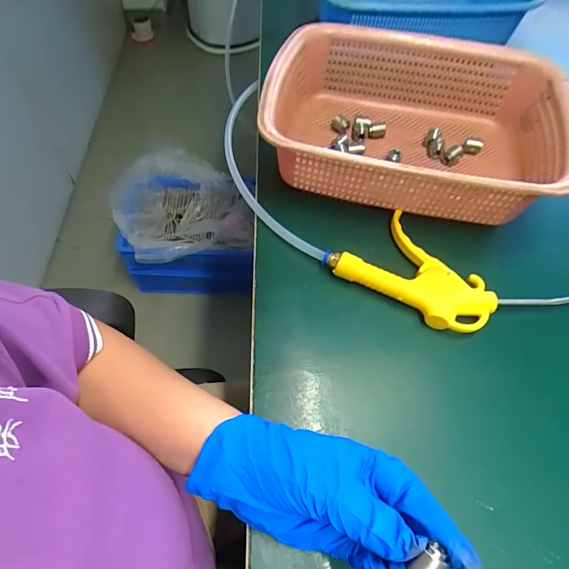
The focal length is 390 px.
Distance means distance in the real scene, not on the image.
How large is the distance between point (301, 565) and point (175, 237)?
3.376 feet

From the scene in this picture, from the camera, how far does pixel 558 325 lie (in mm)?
355

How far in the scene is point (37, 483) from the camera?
0.165 meters

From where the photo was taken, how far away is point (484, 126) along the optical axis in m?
0.483

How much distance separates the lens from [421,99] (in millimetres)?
494

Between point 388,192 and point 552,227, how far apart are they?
20.8cm

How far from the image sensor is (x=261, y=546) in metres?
0.239

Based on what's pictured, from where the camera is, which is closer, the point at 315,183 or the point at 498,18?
the point at 315,183

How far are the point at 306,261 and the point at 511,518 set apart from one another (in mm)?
255

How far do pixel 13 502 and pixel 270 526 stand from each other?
0.143 meters

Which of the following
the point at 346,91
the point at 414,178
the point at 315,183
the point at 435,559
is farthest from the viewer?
the point at 346,91

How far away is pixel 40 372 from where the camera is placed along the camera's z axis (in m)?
0.211

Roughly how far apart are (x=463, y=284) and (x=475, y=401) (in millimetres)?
100

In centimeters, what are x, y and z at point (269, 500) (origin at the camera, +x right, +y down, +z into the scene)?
(-0.9, 12.8, 21.7)

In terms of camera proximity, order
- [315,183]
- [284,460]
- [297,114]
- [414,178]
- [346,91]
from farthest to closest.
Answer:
[346,91], [297,114], [315,183], [414,178], [284,460]

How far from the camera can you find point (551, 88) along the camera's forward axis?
0.430 metres

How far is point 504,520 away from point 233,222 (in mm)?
991

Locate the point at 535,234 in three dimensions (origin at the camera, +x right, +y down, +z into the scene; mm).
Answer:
(266, -50, 449)

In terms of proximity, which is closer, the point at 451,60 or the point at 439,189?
the point at 439,189

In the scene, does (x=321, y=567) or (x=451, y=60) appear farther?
(x=451, y=60)

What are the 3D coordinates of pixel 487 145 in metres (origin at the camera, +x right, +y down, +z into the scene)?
(0.223, -0.150, 0.472)

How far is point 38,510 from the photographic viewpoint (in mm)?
160

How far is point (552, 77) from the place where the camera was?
43.2 cm
